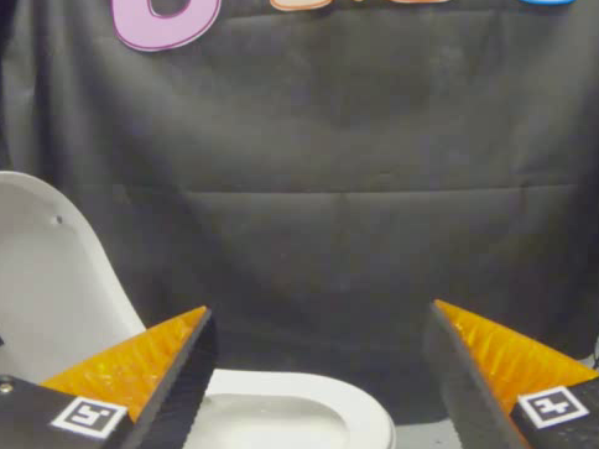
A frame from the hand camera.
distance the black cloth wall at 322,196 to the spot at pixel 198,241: 28.7 centimetres.
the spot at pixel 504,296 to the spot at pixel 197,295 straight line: 66.0 centimetres.
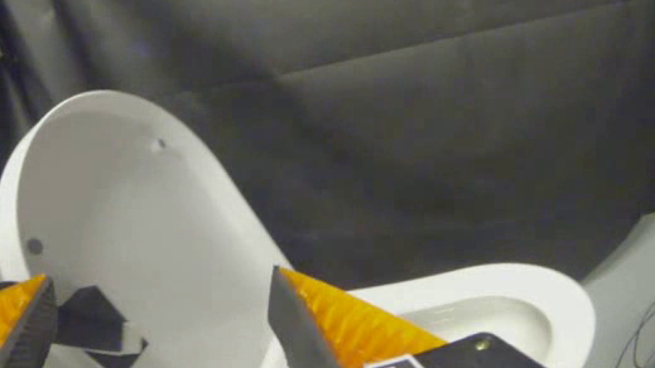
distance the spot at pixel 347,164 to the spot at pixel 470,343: 63.0 centimetres.
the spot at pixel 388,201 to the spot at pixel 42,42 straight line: 73.9 centimetres.
